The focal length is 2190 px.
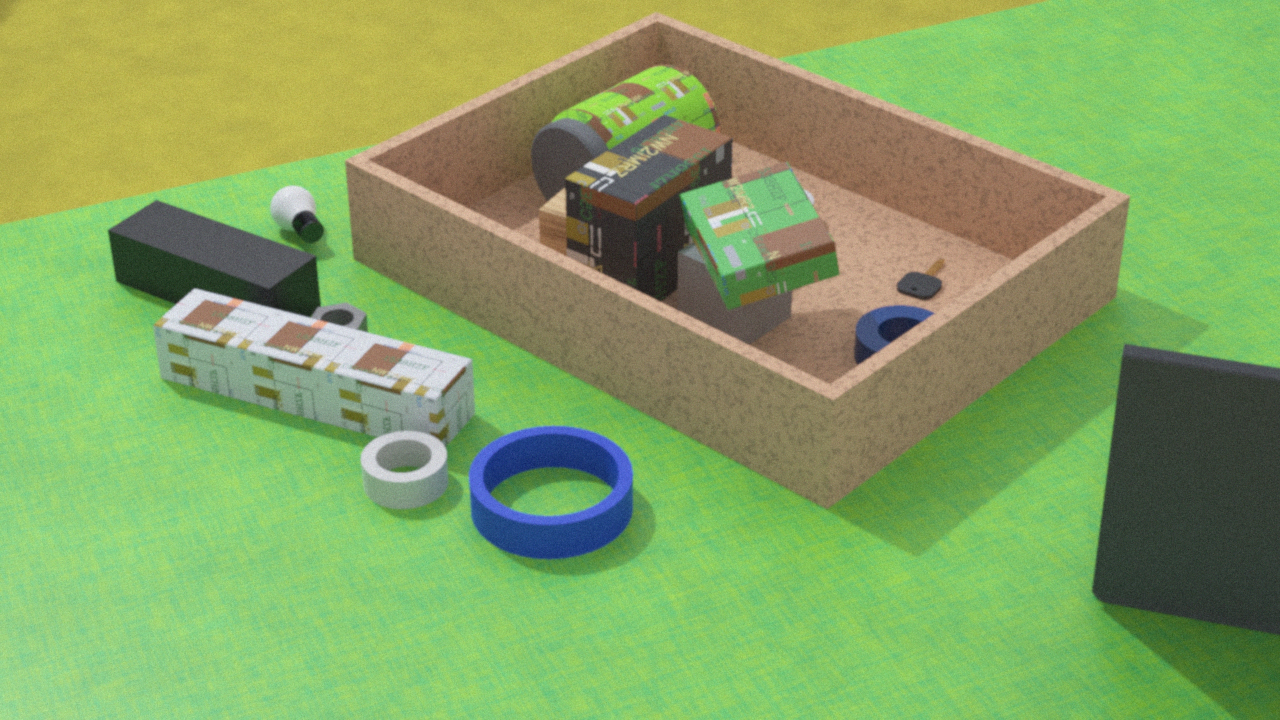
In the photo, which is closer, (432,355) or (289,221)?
(432,355)

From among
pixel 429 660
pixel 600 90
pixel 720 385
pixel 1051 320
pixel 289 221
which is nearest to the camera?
pixel 429 660

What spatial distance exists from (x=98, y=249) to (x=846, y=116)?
1.682 feet

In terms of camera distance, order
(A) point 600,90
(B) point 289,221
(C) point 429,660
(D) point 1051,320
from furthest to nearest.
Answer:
1. (A) point 600,90
2. (B) point 289,221
3. (D) point 1051,320
4. (C) point 429,660

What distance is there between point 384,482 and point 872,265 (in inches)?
15.35

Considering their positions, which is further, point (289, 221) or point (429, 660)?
point (289, 221)

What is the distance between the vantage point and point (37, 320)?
4.581ft

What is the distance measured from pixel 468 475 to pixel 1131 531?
0.379 meters

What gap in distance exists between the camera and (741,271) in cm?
129.7

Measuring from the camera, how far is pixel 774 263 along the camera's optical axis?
1.300 meters

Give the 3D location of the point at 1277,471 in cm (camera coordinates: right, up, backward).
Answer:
(30.2, -5.3, -104.0)

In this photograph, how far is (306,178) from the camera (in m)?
1.548

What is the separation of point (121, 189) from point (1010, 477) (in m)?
1.760

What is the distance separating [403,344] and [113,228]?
0.241 m

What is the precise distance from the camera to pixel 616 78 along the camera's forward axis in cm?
157.6

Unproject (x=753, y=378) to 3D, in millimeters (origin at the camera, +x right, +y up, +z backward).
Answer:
(64, -10, -1229)

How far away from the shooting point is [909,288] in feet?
4.639

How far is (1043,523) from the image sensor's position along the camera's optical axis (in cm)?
122.2

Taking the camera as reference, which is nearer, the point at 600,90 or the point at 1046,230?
the point at 1046,230

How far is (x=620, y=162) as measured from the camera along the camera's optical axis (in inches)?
54.45

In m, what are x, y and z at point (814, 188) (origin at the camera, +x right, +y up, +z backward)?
(0.122, 0.119, -1.528)

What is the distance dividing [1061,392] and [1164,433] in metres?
0.287

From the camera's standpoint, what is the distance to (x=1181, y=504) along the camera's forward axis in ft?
3.545
